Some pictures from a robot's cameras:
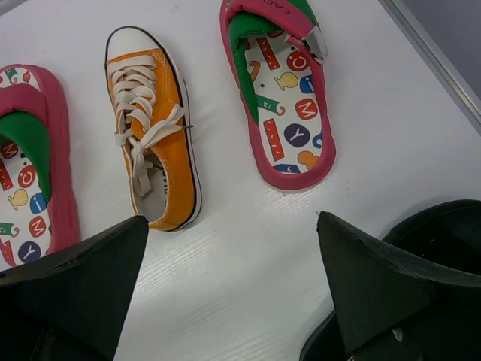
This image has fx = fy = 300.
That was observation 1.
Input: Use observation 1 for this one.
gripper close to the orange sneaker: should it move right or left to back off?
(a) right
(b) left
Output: (a) right
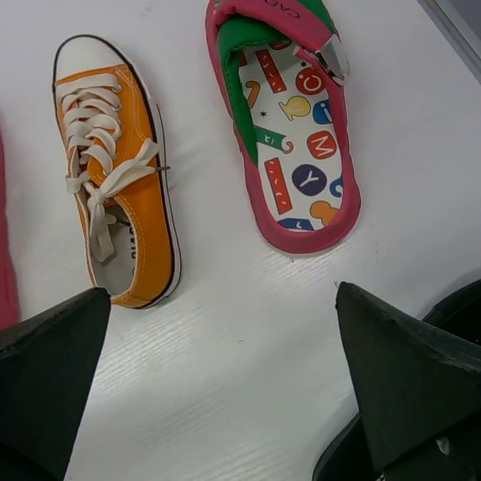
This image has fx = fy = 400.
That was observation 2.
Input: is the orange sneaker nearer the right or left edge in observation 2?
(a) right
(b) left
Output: (b) left
